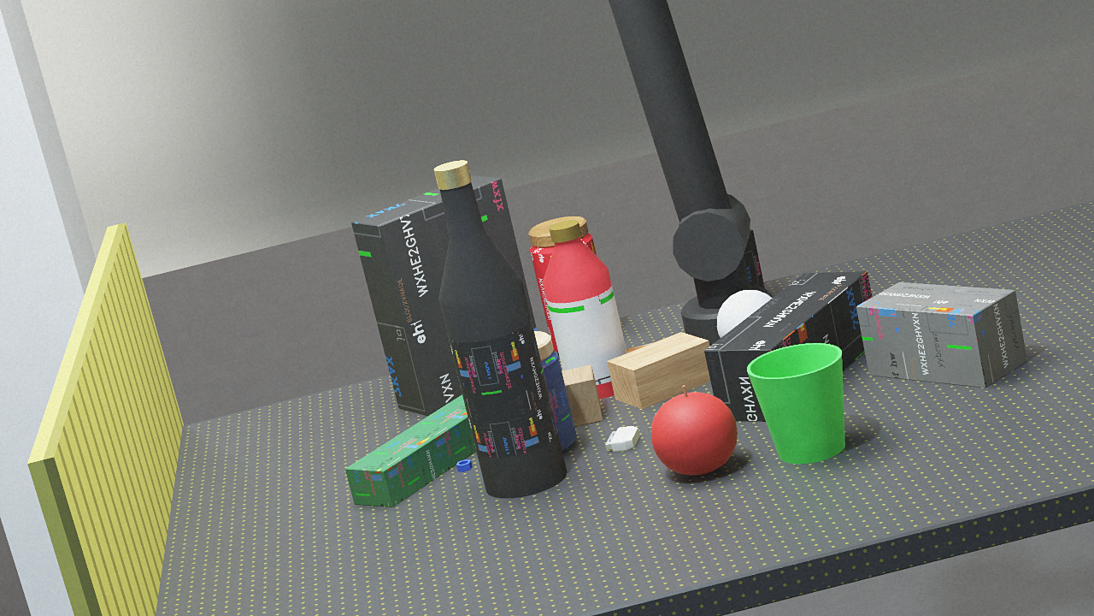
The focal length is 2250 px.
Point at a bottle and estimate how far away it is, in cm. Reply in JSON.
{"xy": [495, 352], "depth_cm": 197.6}
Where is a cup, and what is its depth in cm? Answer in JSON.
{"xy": [802, 400], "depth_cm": 191.4}
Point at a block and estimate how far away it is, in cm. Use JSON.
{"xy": [660, 370], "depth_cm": 217.0}
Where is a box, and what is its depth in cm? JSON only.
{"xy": [413, 458], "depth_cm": 208.4}
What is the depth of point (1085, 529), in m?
3.601
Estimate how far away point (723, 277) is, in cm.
227.6
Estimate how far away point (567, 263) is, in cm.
219.5
